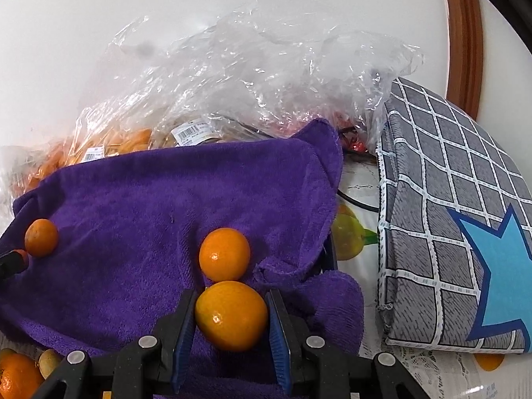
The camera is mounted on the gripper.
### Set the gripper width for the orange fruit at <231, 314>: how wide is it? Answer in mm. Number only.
33

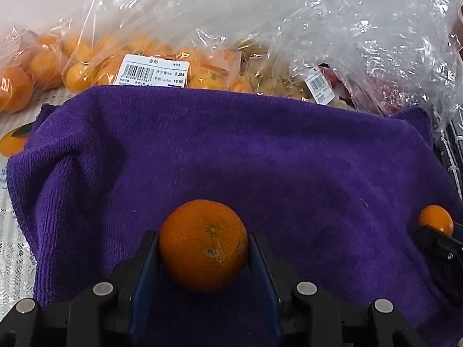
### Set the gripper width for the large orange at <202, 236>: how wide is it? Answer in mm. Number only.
38

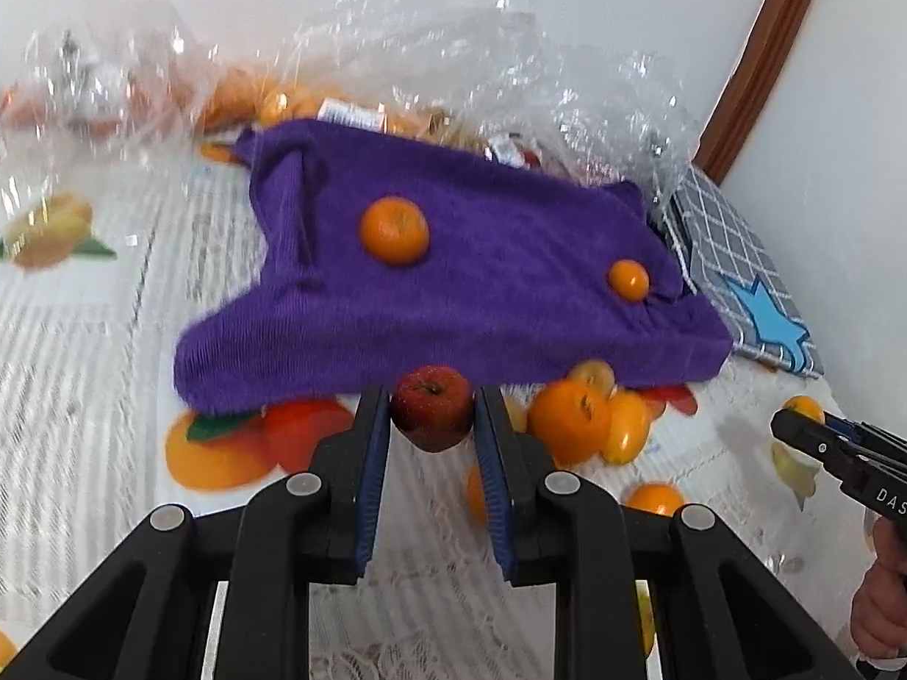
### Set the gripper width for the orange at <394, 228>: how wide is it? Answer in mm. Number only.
41

